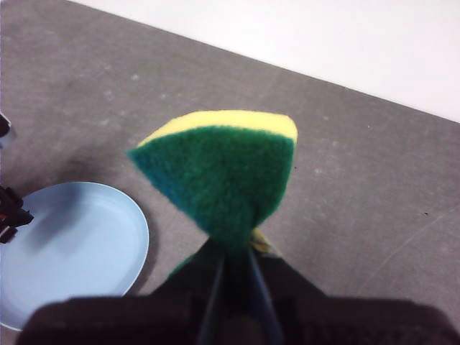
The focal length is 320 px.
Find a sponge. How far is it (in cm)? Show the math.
Position in the image: (221, 163)
Opposite edges: (179, 209), (265, 112)
Size in the image = sqrt((265 - 179)**2 + (209 - 112)**2) = 130 px
True size ~ 4.4 cm
Depth = focal length * true size / size in the image = 320 * 4.4 / 130 = 10.8 cm
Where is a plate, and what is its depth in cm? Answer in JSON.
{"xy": [83, 246], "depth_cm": 42.5}
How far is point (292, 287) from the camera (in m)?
0.084
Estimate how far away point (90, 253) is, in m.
0.420
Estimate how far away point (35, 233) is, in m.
0.424
